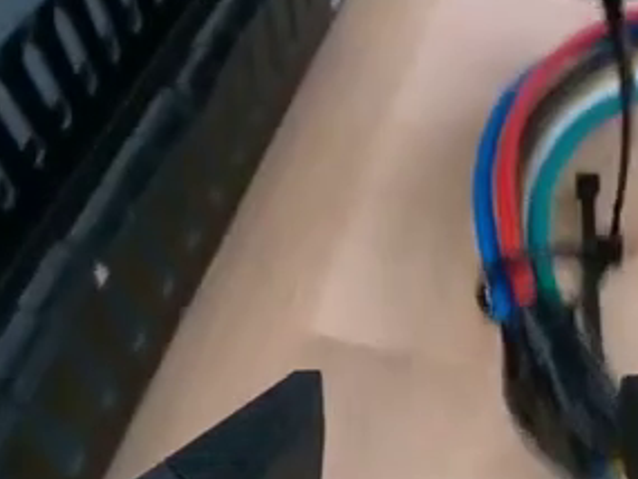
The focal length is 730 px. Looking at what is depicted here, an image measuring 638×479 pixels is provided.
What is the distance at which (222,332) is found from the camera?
0.18 m

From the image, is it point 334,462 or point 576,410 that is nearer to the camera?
point 576,410

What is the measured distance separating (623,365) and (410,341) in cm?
5.0

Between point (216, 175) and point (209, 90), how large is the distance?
0.078 ft

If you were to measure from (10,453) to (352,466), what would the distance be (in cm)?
6.5

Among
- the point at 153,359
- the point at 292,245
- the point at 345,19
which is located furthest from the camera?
the point at 345,19

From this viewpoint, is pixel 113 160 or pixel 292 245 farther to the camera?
pixel 292 245

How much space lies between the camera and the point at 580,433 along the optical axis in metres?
0.12

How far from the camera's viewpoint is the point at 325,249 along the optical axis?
0.19 m

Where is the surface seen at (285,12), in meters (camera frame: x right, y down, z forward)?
(-0.008, -0.062, 0.206)

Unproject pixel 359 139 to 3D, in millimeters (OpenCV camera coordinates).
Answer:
(12, -29, 214)

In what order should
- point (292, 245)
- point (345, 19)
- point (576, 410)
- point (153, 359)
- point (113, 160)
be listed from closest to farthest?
1. point (576, 410)
2. point (113, 160)
3. point (153, 359)
4. point (292, 245)
5. point (345, 19)

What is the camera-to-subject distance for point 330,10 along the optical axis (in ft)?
0.80

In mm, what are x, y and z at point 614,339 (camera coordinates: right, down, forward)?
(71, 24, 165)

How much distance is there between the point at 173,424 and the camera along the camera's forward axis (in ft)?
0.54

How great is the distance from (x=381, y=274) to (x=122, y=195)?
6.6cm

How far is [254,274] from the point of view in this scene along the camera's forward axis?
18.8 centimetres

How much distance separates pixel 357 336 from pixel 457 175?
0.06m

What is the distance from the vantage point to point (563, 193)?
0.19 metres

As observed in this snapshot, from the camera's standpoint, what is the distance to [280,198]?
203 mm

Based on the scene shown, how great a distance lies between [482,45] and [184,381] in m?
0.14

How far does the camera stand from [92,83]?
20.9 cm

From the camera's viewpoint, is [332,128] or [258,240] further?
[332,128]
